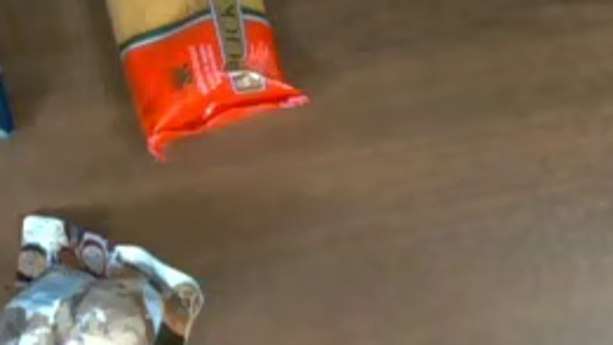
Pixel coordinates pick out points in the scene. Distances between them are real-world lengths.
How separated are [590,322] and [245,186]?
21.2 cm

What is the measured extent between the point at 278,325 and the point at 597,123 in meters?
0.220

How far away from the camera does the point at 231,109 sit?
0.415 meters

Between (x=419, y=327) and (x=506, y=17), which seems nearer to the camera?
(x=419, y=327)

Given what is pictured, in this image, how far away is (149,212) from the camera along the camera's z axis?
432mm

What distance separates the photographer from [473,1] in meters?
0.453

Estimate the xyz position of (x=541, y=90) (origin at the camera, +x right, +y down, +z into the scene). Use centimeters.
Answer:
(13.8, -4.8, 44.4)

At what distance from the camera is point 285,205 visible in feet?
1.418

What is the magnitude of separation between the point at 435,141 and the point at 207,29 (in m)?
0.139

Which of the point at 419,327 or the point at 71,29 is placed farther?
the point at 71,29

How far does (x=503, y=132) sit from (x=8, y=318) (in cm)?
28.4

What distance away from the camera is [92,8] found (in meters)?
0.453

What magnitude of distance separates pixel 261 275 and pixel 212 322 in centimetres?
3.7

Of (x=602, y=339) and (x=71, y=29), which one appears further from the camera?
(x=71, y=29)

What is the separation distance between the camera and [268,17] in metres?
0.452

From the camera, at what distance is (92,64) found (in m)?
0.447

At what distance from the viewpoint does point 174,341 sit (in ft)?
1.179

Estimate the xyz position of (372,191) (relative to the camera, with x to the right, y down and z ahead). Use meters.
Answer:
(0.038, 0.011, 0.433)

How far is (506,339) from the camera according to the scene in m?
0.418

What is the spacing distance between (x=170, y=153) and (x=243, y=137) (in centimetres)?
4.1

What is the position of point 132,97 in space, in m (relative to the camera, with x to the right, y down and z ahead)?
(-0.091, -0.039, 0.421)
